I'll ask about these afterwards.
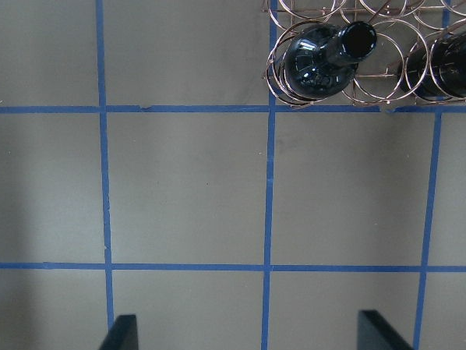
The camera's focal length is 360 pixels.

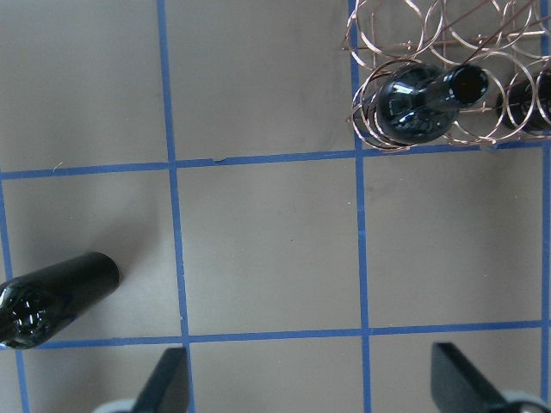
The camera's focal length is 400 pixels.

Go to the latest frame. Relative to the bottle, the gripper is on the right.
